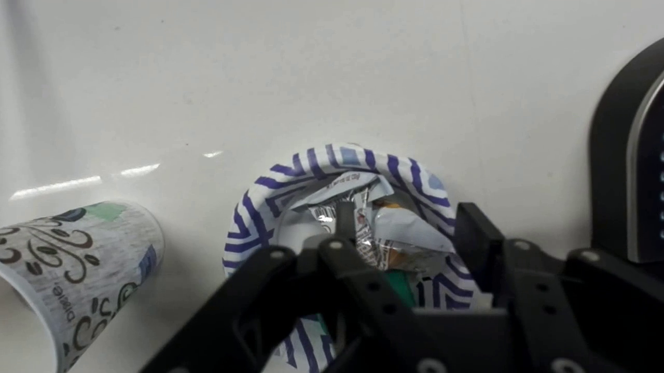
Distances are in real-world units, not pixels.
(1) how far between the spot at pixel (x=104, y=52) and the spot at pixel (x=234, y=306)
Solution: Approx. 0.220 metres
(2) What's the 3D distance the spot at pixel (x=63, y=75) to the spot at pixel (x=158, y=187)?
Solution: Approx. 0.091 metres
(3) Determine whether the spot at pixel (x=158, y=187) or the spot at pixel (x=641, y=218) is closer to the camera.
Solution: The spot at pixel (x=641, y=218)
